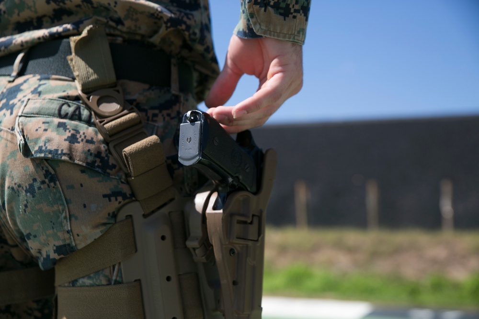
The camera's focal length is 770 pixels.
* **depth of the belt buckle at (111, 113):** 30.3 in
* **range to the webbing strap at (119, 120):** 30.2 in
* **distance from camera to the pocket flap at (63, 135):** 29.4 in
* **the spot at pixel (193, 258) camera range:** 31.6 in
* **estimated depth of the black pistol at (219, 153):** 30.2 in
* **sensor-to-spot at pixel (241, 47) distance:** 32.5 in
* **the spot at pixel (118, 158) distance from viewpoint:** 30.2 in
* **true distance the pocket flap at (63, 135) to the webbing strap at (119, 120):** 2.3 in
